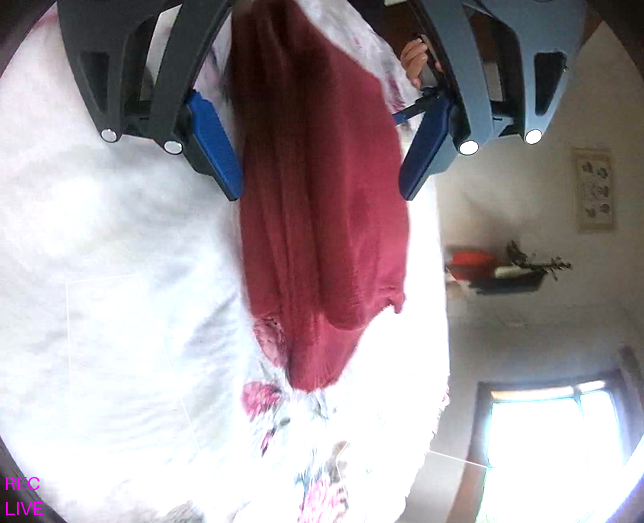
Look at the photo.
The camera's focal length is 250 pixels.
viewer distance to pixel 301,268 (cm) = 13
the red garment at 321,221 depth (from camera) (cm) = 12
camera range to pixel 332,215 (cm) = 12
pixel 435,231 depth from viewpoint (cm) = 84
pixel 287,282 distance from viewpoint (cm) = 13
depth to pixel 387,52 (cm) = 50
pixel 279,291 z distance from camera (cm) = 13
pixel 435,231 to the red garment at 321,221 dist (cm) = 84
